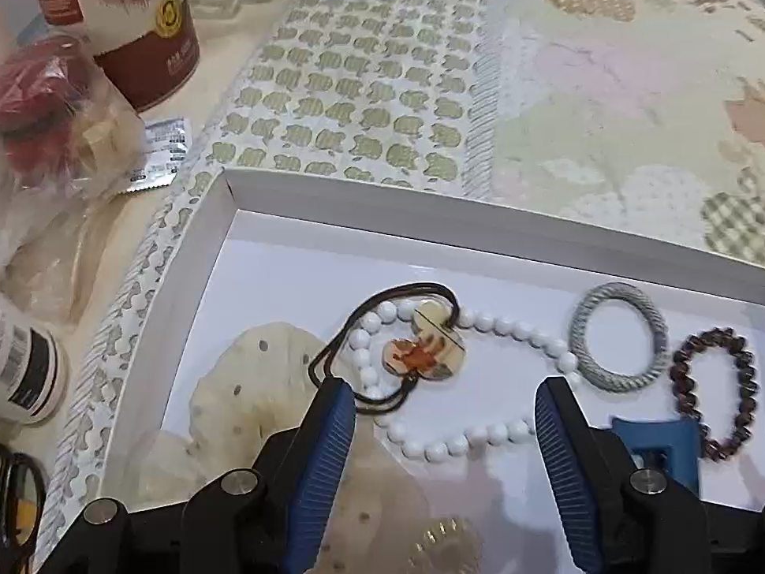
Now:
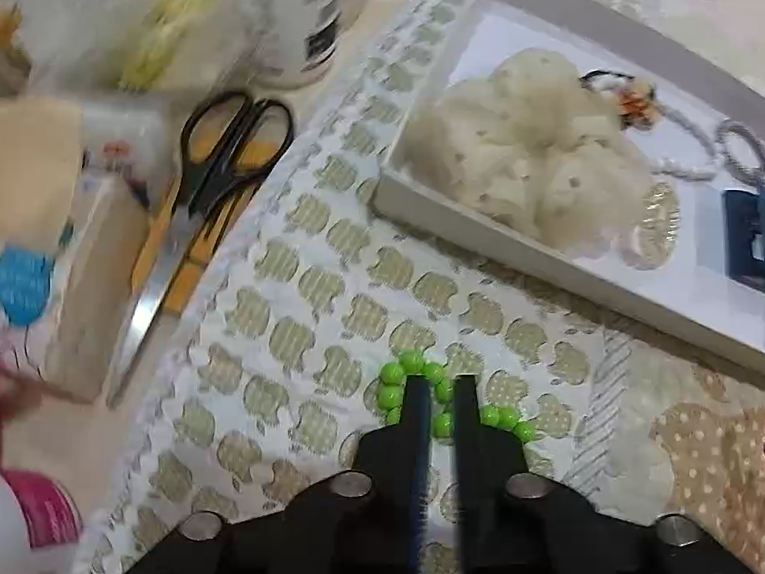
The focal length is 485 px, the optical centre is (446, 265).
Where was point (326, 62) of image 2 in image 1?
[50, 400]
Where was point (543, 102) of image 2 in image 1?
[252, 441]
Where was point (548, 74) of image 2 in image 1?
[262, 378]
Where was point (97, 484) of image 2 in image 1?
out of view
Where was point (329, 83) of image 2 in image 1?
[64, 415]
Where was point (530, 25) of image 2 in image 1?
[283, 240]
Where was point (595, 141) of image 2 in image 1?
hidden
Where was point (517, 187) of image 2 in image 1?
out of view
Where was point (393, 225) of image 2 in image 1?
out of view
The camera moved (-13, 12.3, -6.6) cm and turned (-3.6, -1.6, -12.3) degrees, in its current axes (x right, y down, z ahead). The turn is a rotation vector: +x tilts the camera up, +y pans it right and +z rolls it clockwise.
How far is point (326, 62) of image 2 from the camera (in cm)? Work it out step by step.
Match in image 1: (50, 400)
Lens distortion: too large to triangulate
Depth ≈ 24.8 cm
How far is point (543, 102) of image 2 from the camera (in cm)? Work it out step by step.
Match in image 1: (252, 441)
Lens distortion: too large to triangulate
Depth ≈ 23.6 cm
